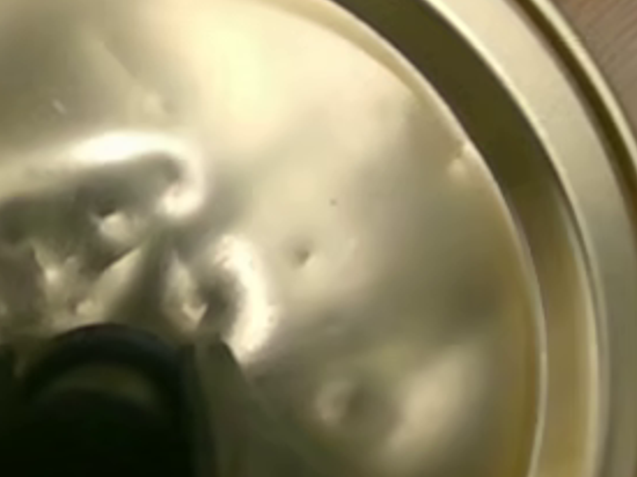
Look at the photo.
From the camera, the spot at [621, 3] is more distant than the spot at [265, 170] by 26.8 centimetres.
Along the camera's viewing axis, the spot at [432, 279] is 14.7 centimetres out.
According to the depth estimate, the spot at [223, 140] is 14.0 centimetres from the camera.
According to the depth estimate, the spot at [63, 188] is 13.6 centimetres from the camera.
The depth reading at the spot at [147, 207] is 13.9 centimetres.
